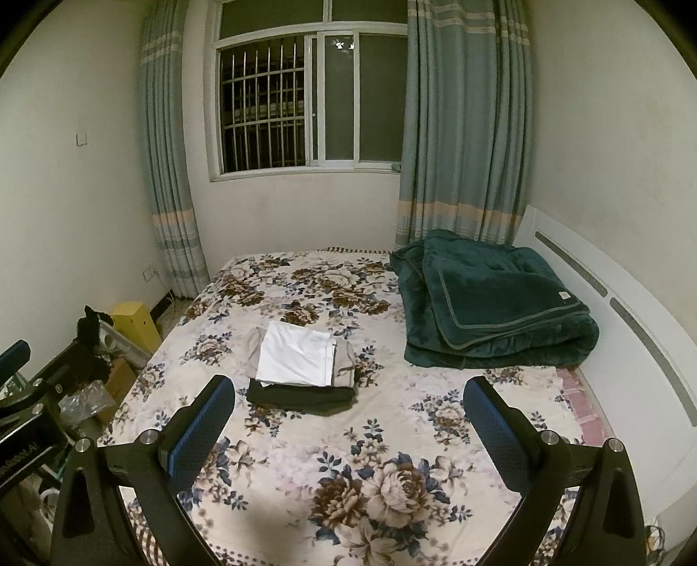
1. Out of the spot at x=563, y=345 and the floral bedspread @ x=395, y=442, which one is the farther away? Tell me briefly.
The spot at x=563, y=345.
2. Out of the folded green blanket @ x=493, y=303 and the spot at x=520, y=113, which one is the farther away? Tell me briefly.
The spot at x=520, y=113.
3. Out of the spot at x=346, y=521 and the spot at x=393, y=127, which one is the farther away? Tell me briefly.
The spot at x=393, y=127.
